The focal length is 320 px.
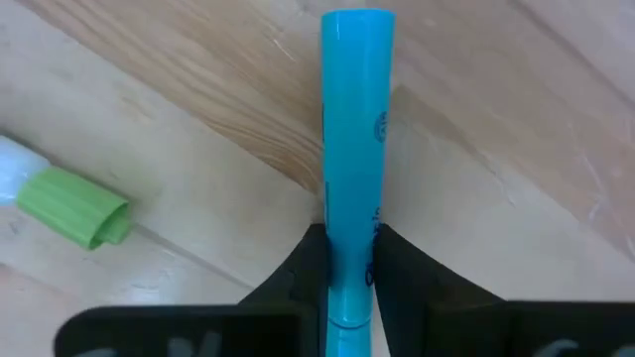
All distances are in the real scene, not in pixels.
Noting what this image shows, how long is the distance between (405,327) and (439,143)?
5.4 centimetres

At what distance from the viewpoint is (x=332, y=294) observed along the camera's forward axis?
9.8cm

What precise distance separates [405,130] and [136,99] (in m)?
0.082

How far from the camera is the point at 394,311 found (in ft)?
0.255

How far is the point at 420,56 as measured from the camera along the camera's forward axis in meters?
0.090

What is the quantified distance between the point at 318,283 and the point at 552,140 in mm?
83

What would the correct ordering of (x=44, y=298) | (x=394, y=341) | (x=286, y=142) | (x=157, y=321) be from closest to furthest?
(x=157, y=321), (x=394, y=341), (x=286, y=142), (x=44, y=298)

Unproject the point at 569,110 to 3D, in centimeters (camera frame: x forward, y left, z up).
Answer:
(9.3, -7.3, 2.0)

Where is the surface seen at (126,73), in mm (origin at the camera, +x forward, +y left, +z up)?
(94, 57, 31)

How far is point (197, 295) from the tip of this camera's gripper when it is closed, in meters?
0.061

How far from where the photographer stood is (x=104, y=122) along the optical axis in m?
0.099

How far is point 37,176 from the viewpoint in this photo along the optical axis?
9.6 cm

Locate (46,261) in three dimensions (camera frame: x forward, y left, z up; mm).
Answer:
(116, 99, -30)

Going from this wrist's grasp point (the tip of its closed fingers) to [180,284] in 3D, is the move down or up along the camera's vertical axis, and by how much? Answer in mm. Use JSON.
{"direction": "down", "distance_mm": 20}

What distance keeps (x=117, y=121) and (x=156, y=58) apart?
0.024 meters

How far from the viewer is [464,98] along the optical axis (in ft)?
0.307

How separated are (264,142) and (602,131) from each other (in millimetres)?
102

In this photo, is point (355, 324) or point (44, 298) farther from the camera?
point (44, 298)

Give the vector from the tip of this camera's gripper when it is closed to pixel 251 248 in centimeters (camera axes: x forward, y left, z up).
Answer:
(0.2, 3.4, -0.5)

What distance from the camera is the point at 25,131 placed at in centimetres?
10.1

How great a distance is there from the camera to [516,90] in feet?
0.303

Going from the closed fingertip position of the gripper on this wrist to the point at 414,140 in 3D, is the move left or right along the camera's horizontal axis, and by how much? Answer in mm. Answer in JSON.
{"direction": "right", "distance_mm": 19}

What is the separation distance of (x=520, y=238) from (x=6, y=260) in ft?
0.595

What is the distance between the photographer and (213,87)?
0.095 m

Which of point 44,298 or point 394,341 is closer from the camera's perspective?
point 394,341

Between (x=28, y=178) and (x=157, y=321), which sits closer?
(x=157, y=321)

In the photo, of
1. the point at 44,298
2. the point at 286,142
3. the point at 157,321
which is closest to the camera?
the point at 157,321
